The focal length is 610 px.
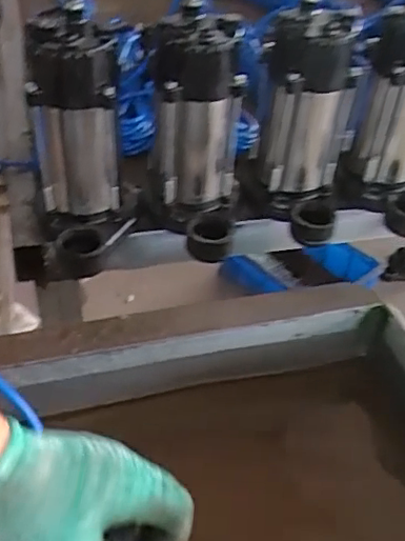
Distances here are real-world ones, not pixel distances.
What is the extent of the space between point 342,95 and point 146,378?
38.0 centimetres

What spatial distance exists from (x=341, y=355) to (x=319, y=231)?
0.149 meters

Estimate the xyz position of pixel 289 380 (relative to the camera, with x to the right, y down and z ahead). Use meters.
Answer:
(0.108, 0.135, 0.749)

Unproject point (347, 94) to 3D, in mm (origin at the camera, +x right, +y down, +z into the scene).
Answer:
(163, -197, 681)

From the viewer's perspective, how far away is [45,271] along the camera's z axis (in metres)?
0.742

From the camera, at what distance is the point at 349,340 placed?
2.298ft

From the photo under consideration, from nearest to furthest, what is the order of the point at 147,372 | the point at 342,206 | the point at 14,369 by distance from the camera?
the point at 14,369 → the point at 147,372 → the point at 342,206

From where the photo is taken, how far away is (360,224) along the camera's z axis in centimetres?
82.4

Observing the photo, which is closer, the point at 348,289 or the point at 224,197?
the point at 348,289

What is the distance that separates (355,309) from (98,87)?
1.187 feet

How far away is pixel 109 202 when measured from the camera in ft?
2.322

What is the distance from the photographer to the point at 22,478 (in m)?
0.356

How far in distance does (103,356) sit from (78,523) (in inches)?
9.95

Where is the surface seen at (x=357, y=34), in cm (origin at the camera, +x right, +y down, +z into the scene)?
(16.6, -25.3, 65.1)

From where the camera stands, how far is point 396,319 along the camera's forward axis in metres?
0.671

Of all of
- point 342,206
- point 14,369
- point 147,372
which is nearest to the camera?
point 14,369

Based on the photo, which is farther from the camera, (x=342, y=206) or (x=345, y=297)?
(x=342, y=206)

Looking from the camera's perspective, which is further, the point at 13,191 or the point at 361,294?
the point at 13,191

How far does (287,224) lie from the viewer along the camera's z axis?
2.503ft

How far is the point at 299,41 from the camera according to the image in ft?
2.122

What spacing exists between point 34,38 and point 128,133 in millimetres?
276

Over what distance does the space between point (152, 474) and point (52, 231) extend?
383mm

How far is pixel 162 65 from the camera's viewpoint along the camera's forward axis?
0.643 m
